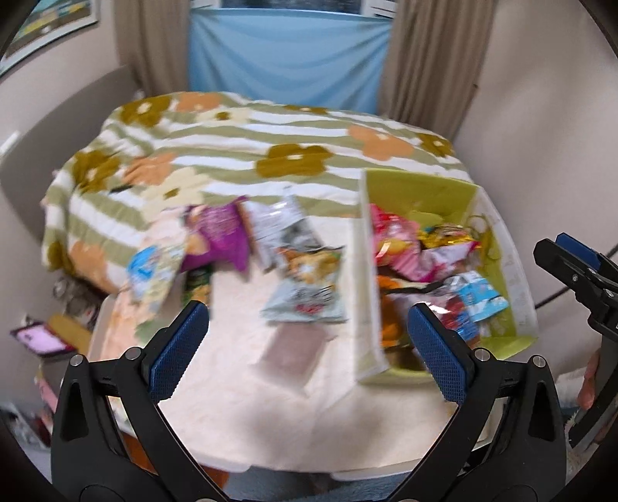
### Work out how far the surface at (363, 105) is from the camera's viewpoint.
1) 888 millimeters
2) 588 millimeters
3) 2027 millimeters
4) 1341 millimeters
4

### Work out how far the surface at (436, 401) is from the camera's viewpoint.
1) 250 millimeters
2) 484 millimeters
1

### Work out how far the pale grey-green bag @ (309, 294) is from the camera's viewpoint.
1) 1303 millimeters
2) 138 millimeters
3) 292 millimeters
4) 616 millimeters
3

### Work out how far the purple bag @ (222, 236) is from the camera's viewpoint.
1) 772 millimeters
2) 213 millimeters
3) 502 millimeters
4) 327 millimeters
4

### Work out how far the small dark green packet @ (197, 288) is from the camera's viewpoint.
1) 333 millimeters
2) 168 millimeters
1

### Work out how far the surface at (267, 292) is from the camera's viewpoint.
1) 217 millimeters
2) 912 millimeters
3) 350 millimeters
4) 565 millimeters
3

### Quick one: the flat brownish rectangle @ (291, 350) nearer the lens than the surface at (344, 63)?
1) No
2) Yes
2

